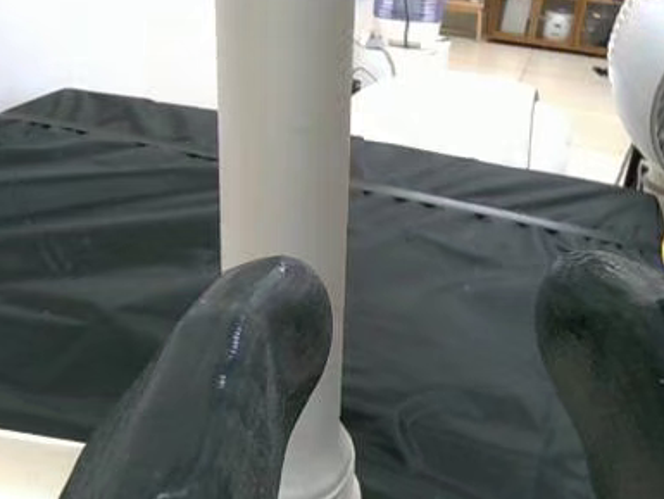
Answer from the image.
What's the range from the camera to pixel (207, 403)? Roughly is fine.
6 centimeters
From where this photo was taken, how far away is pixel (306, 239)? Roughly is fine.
22 centimeters
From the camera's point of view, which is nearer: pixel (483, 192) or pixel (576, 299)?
pixel (576, 299)
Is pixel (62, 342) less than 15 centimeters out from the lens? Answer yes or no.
no
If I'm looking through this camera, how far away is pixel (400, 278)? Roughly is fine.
46 centimeters
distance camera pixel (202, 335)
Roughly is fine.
7 centimeters
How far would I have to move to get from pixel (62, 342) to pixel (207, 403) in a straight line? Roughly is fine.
33 centimeters
